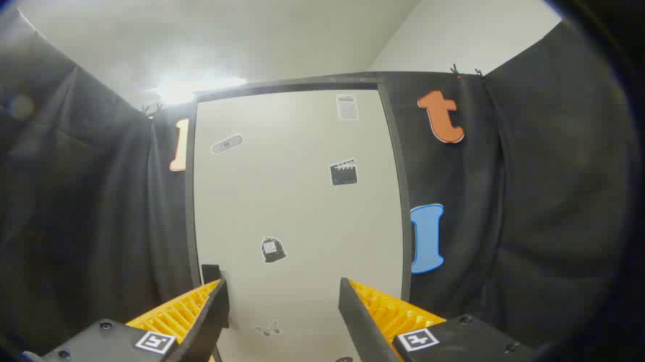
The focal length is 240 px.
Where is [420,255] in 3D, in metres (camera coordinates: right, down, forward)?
(0.412, 0.345, 0.877)

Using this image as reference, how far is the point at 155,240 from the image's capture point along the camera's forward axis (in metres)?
0.874

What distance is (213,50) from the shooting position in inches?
62.47

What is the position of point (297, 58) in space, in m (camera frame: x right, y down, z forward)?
(-0.183, -1.286, 1.890)

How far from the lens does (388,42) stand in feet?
5.380

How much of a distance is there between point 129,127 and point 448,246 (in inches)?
62.90

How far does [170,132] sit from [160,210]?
0.477m

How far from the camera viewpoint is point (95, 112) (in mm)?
606

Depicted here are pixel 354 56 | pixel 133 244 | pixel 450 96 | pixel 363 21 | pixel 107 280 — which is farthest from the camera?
pixel 354 56

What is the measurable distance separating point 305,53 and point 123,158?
5.730ft

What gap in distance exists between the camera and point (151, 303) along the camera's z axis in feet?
2.397

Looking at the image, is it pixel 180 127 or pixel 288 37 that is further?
pixel 288 37

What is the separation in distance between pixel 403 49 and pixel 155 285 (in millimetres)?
2330

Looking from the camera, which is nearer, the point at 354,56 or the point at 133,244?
the point at 133,244

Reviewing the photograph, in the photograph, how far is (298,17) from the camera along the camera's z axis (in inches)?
53.78

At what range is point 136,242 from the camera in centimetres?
77.9

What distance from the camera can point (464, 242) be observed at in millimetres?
866
